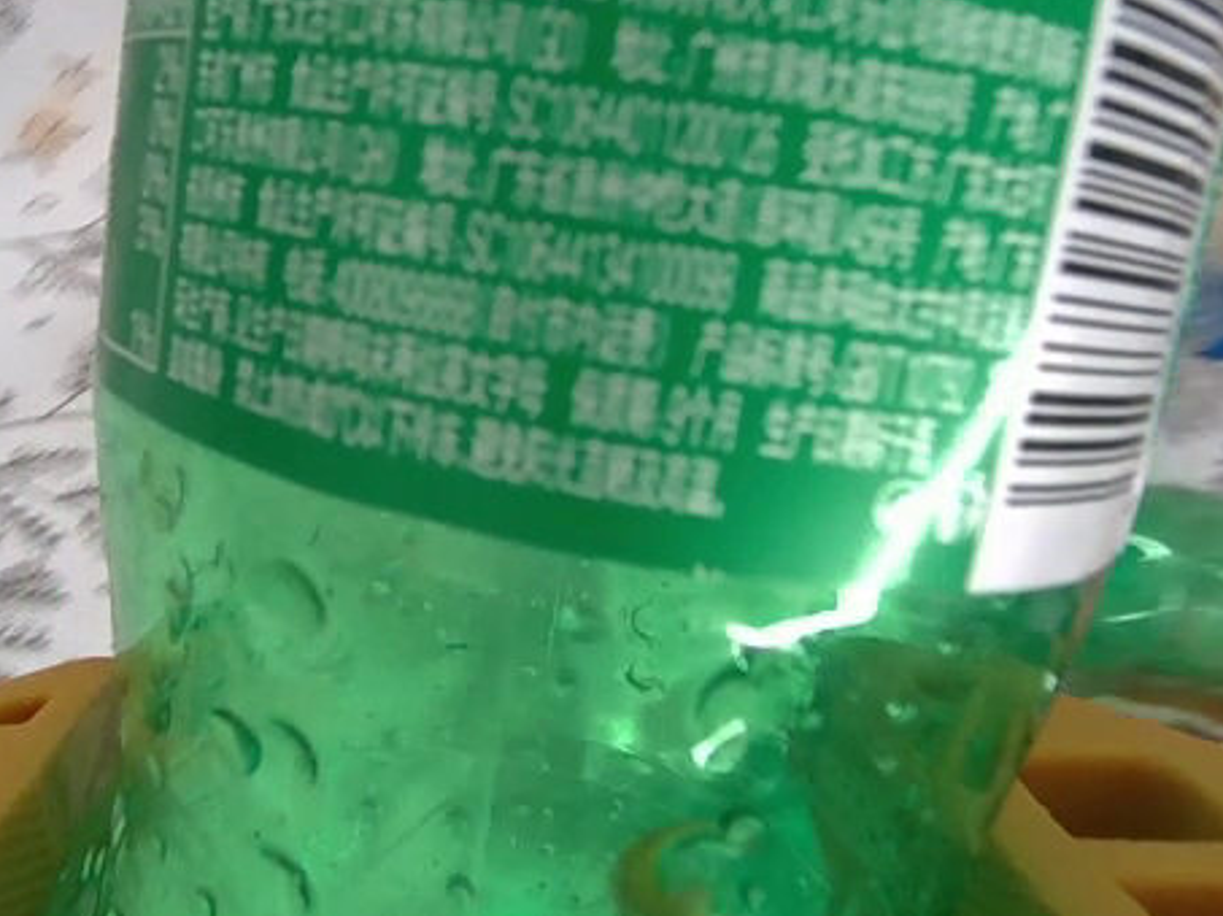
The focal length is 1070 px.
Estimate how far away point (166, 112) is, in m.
0.067
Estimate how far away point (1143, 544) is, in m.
0.309
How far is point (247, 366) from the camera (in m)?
0.062
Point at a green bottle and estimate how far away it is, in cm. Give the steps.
Pixel: (1218, 590)
Edge pixels: (1200, 685), (1210, 496)
Span in pixels = √((1210 - 1200)² + (685 - 496)²) = 189 px
True span ≈ 5.7 cm
Distance = focal length × true span / span in pixels = 1070 × 5.7 / 189 = 32.3 cm
